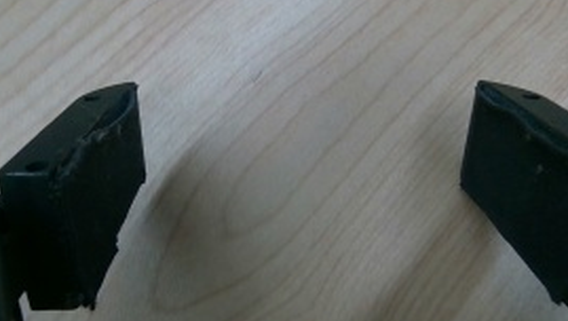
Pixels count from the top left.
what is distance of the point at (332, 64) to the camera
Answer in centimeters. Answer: 11.4 centimeters
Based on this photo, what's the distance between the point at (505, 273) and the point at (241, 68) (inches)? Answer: 3.0 inches
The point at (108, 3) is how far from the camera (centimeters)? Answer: 12.1 centimeters
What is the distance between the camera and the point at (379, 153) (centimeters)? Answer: 10.7 centimeters
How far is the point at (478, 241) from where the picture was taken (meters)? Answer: 0.101 meters
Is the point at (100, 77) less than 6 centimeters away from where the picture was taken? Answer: no
